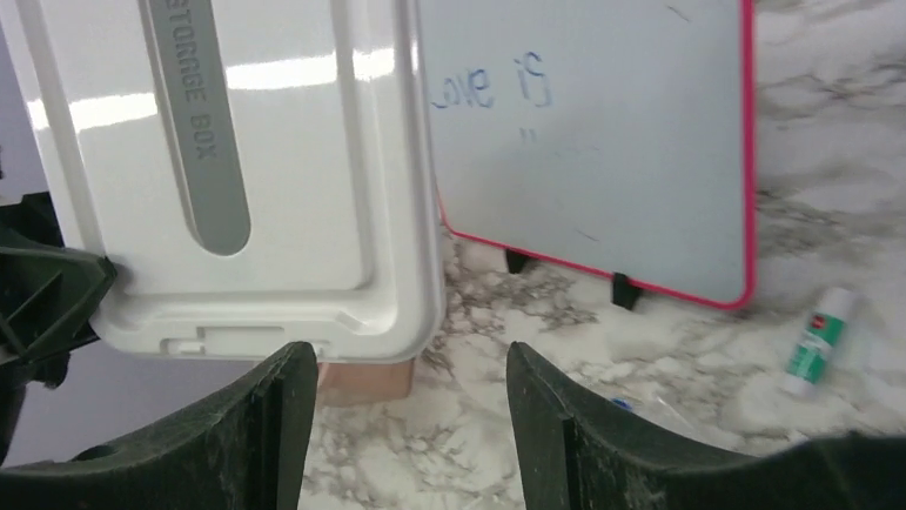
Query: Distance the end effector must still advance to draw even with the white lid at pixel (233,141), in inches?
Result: 4.8 inches ahead.
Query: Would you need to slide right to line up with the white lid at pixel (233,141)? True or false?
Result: false
